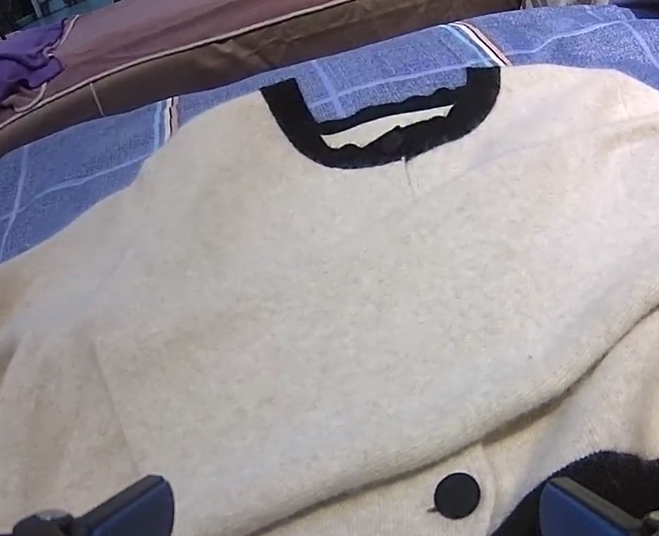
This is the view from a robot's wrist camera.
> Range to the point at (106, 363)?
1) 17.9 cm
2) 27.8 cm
2
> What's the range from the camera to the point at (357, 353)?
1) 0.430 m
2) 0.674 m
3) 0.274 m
3
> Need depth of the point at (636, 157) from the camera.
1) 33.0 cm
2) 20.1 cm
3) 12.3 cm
1
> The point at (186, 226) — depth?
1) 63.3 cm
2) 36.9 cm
2
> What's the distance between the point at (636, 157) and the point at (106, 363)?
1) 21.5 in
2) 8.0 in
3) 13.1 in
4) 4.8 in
3
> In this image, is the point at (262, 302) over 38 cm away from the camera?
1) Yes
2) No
2
